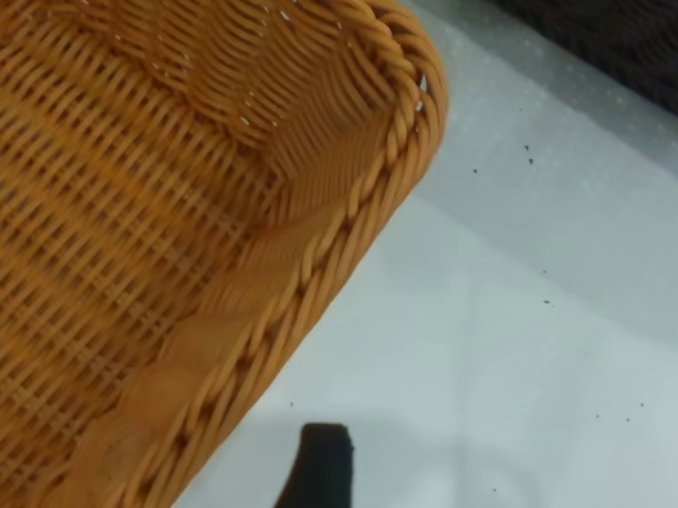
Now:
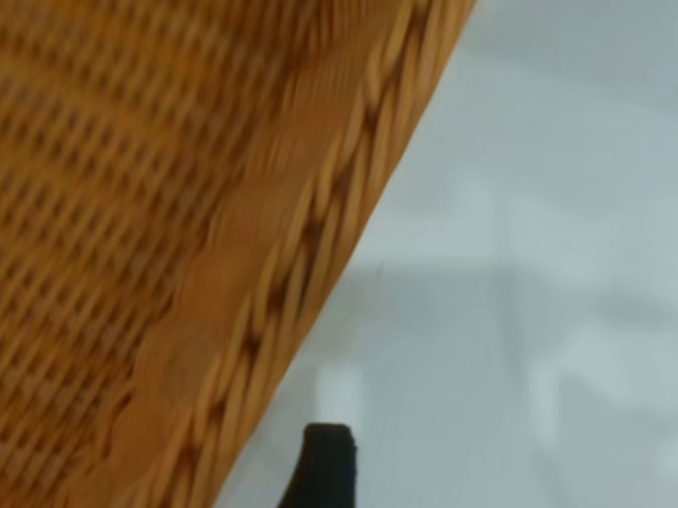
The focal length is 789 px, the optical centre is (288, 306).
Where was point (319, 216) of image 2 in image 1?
[251, 354]
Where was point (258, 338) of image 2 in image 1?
[188, 436]
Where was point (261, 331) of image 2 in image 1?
[191, 432]
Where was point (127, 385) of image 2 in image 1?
[63, 467]
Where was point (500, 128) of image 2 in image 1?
[406, 311]
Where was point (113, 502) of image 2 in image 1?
out of view
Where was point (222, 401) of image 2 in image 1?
[151, 480]
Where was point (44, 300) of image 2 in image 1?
[11, 382]
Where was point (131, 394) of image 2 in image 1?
[65, 475]
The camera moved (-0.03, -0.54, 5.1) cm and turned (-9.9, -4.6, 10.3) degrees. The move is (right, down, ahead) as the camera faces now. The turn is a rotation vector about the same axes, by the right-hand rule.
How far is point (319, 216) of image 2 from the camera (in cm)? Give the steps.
Match in image 1: (251, 354)
Lens distortion: small
Corrected for the turn = (251, 354) rotated by (9.9, 4.6, -10.3) degrees = (311, 218)
Disparity in x = 311 − 319 = -8 px, too small to triangulate
Depth ≈ 15.9 cm
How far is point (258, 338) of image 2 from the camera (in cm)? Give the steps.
Match in image 1: (188, 436)
Lens distortion: small
Corrected for the turn = (188, 436) rotated by (9.9, 4.6, -10.3) degrees = (265, 309)
Disparity in y = 309 − 338 = -29 px
Pixels from centre = 309 − 306 = 3 px
Depth = (focal length × move down − pixels from centre × move ahead) / disparity = (789 × (-0.54) − 3 × 5.1) / (-29) = (-426.06 − 15.3) / (-29) = -441.36 / (-29) = 15.2 cm
